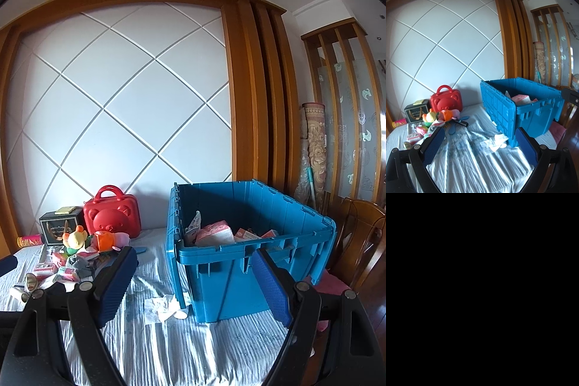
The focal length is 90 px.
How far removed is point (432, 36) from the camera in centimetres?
68.3

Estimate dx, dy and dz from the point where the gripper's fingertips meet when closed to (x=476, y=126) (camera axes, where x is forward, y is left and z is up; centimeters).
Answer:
(54.8, 4.6, -19.1)

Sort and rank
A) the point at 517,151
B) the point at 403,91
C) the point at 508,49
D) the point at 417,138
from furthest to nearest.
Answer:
the point at 508,49 > the point at 403,91 > the point at 417,138 > the point at 517,151

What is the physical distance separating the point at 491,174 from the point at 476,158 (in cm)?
12.7

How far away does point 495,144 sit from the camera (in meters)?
0.479

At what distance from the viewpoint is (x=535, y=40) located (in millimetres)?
1212

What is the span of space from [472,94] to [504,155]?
758mm

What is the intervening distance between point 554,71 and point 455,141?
1756 millimetres

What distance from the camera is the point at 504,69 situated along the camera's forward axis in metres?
1.049

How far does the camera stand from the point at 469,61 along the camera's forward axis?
0.924 metres

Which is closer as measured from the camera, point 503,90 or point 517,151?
point 517,151

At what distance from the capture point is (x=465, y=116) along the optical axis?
0.816m

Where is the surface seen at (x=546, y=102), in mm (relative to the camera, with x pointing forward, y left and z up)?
(362, -311, -27)

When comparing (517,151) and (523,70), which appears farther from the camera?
(523,70)

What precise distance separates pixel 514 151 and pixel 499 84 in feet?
2.010

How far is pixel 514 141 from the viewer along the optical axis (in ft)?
1.370

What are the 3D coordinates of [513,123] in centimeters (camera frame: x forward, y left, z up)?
(32.8, -12.2, -10.2)

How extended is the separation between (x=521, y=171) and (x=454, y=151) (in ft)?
1.280

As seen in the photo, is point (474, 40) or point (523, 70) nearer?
point (474, 40)

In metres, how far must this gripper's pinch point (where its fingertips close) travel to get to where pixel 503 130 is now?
0.343

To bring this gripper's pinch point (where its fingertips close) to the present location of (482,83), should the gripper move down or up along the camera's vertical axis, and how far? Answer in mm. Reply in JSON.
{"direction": "up", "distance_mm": 153}

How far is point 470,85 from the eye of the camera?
3.307 ft

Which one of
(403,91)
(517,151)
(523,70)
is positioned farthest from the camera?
(523,70)

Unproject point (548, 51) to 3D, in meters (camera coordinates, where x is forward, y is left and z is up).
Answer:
(1.127, -1.144, 0.797)

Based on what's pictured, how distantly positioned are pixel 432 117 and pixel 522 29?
1389 millimetres

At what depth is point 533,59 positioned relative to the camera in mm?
1079

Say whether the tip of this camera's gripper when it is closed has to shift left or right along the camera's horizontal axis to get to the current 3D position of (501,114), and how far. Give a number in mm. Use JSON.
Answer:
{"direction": "right", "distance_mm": 91}
